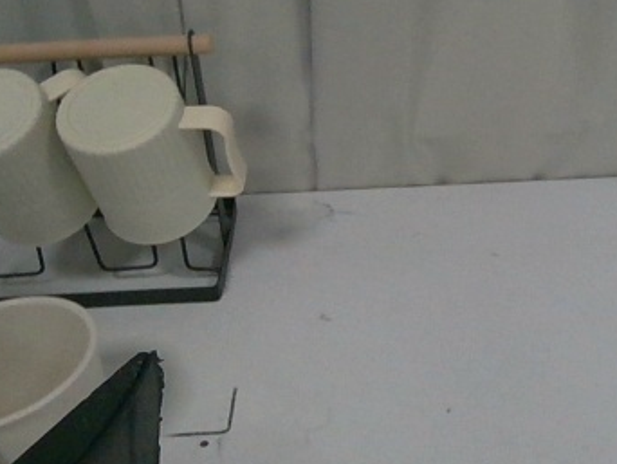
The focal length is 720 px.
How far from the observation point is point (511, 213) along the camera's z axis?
23.27 inches

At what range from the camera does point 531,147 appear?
0.603 meters

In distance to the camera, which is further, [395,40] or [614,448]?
[395,40]

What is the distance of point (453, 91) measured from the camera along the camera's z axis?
56.4cm

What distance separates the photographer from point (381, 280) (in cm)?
53.2

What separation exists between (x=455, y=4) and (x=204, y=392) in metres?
0.323

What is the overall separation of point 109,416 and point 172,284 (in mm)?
460

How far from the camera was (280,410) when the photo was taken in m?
0.437

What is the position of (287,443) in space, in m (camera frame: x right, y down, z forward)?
(-0.011, 0.120, 0.416)

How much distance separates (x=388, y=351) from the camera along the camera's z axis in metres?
0.470

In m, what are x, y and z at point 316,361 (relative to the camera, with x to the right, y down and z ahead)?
(0.006, 0.083, 0.468)

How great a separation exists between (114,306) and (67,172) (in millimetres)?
114

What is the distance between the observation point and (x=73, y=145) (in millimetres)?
426

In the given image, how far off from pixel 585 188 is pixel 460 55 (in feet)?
0.576

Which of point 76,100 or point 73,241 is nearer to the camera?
point 76,100

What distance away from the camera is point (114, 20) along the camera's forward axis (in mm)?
539

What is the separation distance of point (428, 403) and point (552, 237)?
204 millimetres

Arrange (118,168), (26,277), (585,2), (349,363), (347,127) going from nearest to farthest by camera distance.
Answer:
(118,168), (349,363), (585,2), (26,277), (347,127)

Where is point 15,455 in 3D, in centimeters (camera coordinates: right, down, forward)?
(-13.3, 10.2, 34.3)

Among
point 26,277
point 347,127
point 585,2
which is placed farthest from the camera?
point 347,127

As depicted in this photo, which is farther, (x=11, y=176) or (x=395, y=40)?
(x=395, y=40)

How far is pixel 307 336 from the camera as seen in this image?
48.8 centimetres

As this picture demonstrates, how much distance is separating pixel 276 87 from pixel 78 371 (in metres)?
0.293
